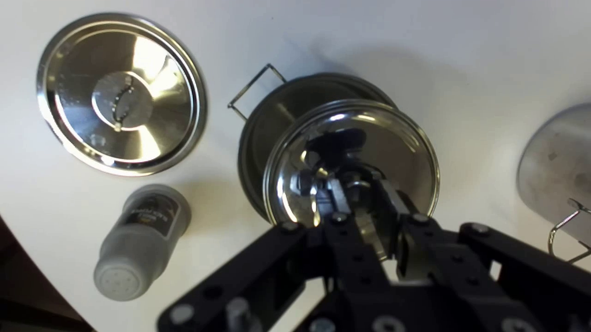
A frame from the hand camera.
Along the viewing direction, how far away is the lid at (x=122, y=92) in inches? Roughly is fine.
8

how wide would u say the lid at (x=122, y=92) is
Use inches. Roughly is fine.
4

